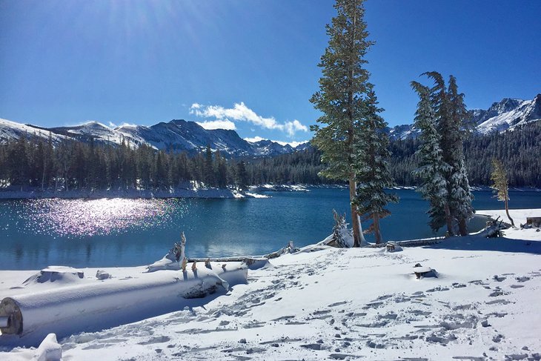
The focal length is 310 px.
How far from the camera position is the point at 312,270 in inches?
539

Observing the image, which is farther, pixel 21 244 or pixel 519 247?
pixel 21 244

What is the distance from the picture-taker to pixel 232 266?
13.2 m

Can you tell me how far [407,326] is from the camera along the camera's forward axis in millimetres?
6270

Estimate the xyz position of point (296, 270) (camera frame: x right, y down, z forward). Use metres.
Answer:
(1.17, 4.13, 14.33)

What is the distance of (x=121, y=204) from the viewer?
7644cm

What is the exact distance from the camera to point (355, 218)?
2180 centimetres

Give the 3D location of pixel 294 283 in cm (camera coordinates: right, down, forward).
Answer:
(90, 384, 1170)

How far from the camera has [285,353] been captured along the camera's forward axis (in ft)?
18.4

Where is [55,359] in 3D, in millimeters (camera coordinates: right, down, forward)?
(-3975, 3309, 5816)

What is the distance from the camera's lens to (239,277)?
1304 centimetres

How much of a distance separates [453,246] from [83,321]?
1762 cm

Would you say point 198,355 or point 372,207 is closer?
point 198,355

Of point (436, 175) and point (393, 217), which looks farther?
point (393, 217)

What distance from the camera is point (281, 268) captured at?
15703 millimetres

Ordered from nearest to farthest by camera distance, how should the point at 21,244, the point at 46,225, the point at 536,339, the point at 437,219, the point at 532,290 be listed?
the point at 536,339 → the point at 532,290 → the point at 437,219 → the point at 21,244 → the point at 46,225

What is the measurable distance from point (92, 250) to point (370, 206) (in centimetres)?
2637

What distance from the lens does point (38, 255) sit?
27.7 meters

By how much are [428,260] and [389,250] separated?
3.45 meters

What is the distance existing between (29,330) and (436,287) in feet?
33.9

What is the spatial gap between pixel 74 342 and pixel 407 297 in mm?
8090

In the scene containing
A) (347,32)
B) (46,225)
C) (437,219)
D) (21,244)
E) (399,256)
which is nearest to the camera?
(399,256)

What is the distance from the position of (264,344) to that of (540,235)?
23.1 metres
